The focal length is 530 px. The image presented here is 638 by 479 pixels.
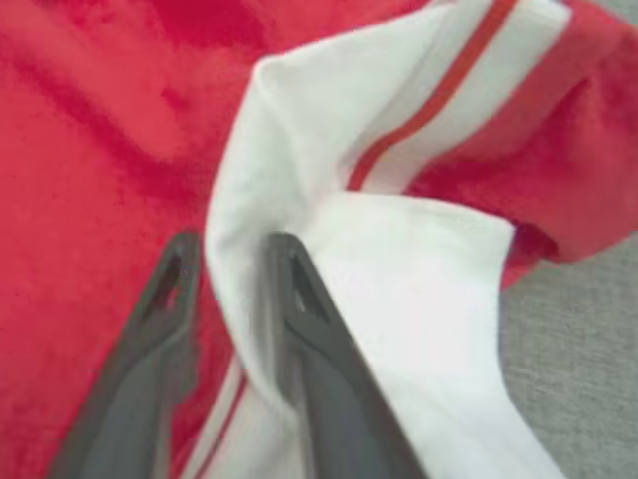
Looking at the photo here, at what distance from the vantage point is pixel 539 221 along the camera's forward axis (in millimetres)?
118

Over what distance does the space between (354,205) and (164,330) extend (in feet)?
0.174

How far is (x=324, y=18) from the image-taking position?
0.125m

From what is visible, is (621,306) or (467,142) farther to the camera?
(621,306)

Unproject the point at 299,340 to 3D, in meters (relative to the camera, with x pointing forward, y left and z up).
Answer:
(0.078, 0.003, -0.014)

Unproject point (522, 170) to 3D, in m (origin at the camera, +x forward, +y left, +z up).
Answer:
(0.115, -0.040, 0.014)

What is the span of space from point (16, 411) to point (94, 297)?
0.028 meters

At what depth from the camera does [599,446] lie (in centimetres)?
12.8

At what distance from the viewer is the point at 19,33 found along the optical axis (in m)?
0.132

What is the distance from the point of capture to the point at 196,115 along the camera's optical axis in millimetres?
129

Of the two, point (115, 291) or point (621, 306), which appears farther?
point (621, 306)

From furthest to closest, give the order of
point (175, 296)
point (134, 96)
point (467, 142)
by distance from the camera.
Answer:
point (134, 96), point (467, 142), point (175, 296)

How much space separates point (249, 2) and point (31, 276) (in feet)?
0.278

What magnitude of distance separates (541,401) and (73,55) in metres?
0.143

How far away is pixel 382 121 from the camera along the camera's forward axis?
10.4 cm

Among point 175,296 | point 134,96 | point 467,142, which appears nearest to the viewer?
point 175,296

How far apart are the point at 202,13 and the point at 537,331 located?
0.379ft

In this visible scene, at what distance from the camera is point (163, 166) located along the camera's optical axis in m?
0.126

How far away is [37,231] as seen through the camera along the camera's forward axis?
0.117 metres

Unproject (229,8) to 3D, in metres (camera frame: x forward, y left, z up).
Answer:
(0.131, 0.023, 0.059)

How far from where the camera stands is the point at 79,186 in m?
0.125

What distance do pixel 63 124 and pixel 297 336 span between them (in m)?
0.093

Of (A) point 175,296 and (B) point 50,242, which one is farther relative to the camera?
(B) point 50,242
